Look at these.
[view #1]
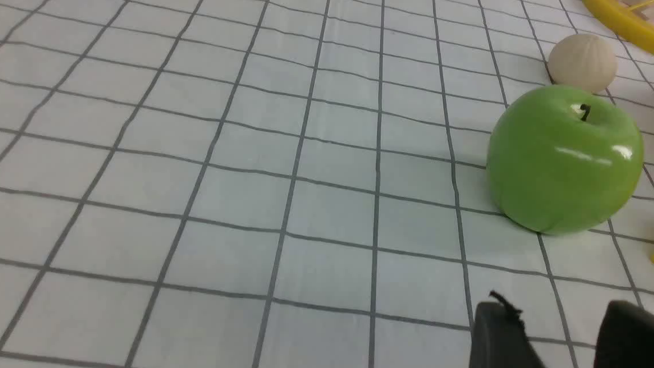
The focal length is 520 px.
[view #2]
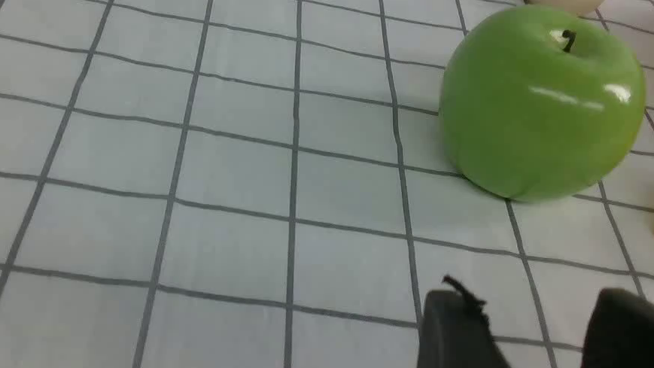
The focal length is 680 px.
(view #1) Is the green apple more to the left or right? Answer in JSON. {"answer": "right"}
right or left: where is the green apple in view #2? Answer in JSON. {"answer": "right"}
